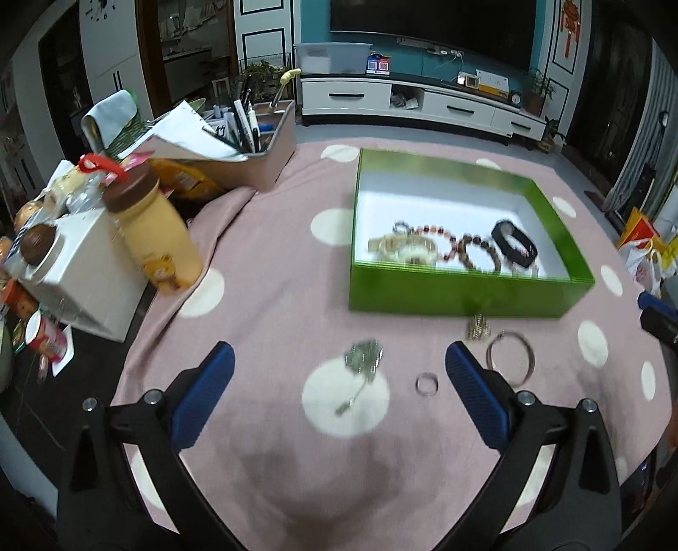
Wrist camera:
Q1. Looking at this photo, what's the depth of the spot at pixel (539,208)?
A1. around 0.29 metres

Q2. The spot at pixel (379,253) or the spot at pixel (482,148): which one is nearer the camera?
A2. the spot at pixel (379,253)

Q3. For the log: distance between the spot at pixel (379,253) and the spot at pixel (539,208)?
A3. around 0.26 metres

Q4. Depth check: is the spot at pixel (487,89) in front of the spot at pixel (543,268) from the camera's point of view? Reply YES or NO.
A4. NO

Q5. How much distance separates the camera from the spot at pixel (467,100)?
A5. around 1.43 metres

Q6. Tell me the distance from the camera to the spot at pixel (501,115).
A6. around 1.48 metres

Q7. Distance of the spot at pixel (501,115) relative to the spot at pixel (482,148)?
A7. around 0.38 metres

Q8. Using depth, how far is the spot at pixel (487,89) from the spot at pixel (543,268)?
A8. around 2.15 metres

